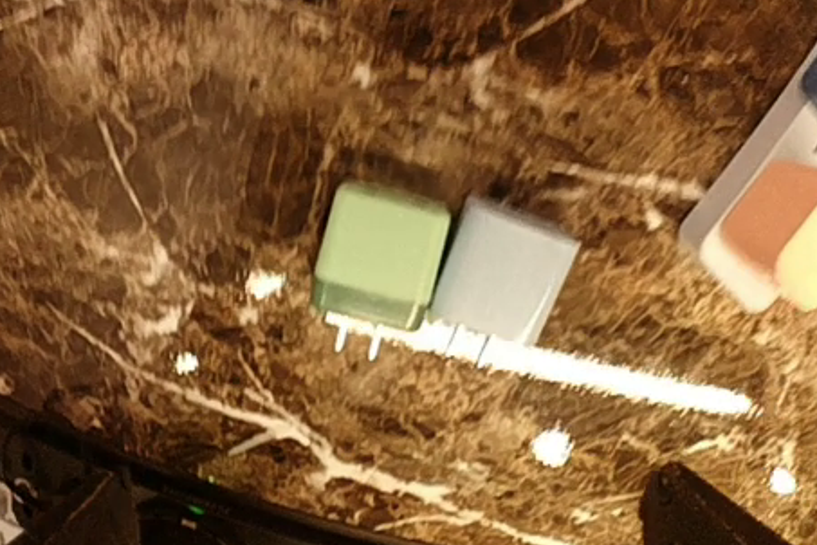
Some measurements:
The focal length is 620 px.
On which side should I place a label so it stays clear of the white power strip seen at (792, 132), left or right?
A: left
B: right
A
For a person standing where the camera is and facing the same way, which hand, right or left, is farther from the white power strip?
A: left
B: right
A
